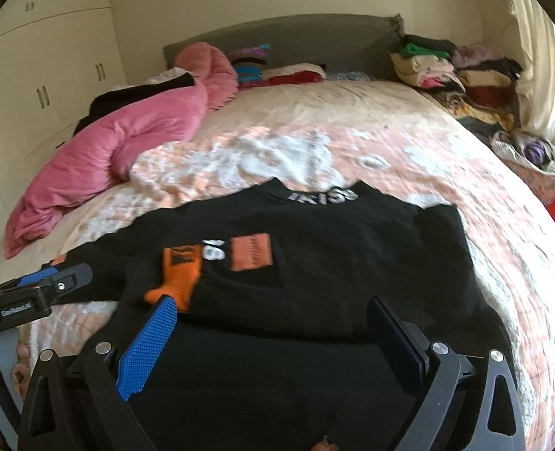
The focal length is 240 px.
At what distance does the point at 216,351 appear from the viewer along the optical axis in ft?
0.553

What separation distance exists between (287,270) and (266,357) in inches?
3.52

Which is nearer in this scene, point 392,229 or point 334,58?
point 392,229

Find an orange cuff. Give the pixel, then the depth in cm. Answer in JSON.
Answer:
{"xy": [181, 273], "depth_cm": 23.2}

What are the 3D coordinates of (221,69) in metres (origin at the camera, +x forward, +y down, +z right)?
(1.395, -1.123, -0.393)

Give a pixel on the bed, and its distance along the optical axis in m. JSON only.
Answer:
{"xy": [350, 154], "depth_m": 0.441}

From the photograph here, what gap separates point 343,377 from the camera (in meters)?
0.143

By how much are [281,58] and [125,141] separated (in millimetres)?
1537

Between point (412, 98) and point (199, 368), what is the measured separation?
125.8 centimetres

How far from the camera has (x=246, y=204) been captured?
314 mm

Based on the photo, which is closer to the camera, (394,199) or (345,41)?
(394,199)

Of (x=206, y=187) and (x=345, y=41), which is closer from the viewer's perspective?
(x=206, y=187)

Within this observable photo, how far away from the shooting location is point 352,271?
0.721ft

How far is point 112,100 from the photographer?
2.026 ft

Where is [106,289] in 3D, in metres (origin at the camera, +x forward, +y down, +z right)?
(0.232, 0.079, -0.215)

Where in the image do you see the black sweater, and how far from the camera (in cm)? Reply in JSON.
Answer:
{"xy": [331, 257], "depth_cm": 23.6}

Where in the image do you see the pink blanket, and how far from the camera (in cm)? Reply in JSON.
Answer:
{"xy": [127, 142], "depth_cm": 53.4}

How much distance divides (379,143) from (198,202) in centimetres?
41.6

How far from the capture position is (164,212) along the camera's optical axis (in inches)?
12.78

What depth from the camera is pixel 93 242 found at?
1.039 ft

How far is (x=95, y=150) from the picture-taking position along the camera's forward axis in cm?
47.3
